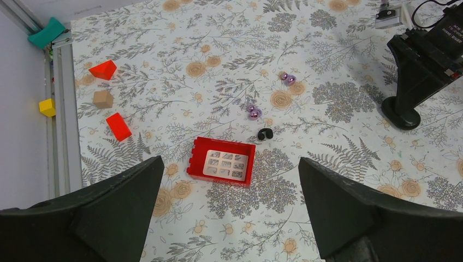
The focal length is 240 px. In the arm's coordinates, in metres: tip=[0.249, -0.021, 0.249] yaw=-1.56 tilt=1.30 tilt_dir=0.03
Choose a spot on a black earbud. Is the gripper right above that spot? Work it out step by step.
Black earbud: at (266, 133)
Going straight down, the gripper lands at: (238, 208)
Gap right in the picture ≈ 0.049 m
Gap up in the picture ≈ 0.124 m
Picture right, in the arm's axes = (cos(yaw), sin(yaw)) = (cos(-1.56), sin(-1.56)) = (0.011, -1.000)
Picture up, in the arm's axes = (-sin(yaw), cos(yaw)) = (1.000, 0.011)
Move = gap right × picture right + gap up × picture up = 0.049 × (0.011, -1.000) + 0.124 × (1.000, 0.011) = (0.125, -0.048) m
New position = tip + move = (0.249, -0.021) + (0.125, -0.048) = (0.374, -0.069) m
Distance to move = √(0.125² + (-0.048)²) = 0.134 m
Lined up (within 0.02 m)? 0.134 ≥ 0.02, so no
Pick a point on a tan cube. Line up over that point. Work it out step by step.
Tan cube: at (103, 98)
Going straight down, the gripper lands at: (238, 208)
Gap right in the picture ≈ -0.247 m
Gap up in the picture ≈ 0.192 m
Picture right, in the arm's axes = (cos(yaw), sin(yaw)) = (cos(-1.56), sin(-1.56)) = (0.011, -1.000)
Picture up, in the arm's axes = (-sin(yaw), cos(yaw)) = (1.000, 0.011)
Move = gap right × picture right + gap up × picture up = -0.247 × (0.011, -1.000) + 0.192 × (1.000, 0.011) = (0.189, 0.249) m
New position = tip + move = (0.249, -0.021) + (0.189, 0.249) = (0.438, 0.228) m
Distance to move = √(0.189² + 0.249²) = 0.313 m
Lined up before moving (within 0.02 m)? 0.313 ≥ 0.02, so no
